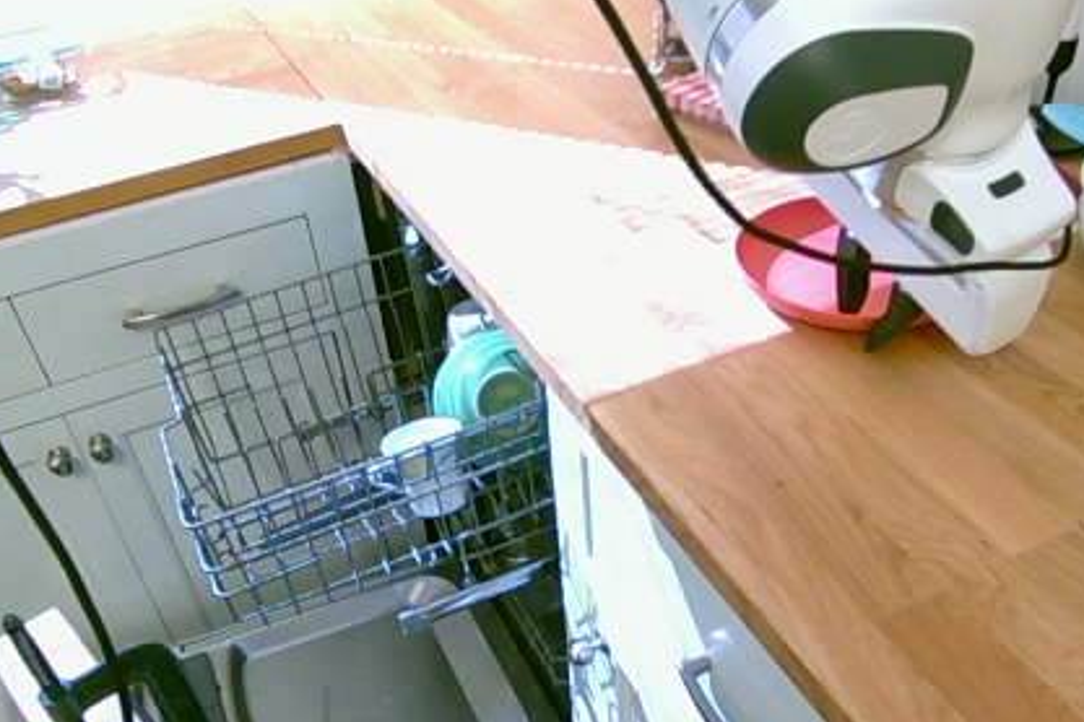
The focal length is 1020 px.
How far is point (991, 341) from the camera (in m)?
0.595
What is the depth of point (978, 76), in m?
0.496
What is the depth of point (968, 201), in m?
0.544
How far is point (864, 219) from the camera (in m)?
0.657
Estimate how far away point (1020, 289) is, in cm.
56.8
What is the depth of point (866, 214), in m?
0.652
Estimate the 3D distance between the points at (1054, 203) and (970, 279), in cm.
5.9
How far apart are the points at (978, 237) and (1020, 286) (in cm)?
4.9
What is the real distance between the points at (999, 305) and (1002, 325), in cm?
2.2
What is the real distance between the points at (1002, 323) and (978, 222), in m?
0.072
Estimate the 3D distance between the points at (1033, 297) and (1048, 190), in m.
0.063
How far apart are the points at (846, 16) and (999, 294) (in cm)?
19.4
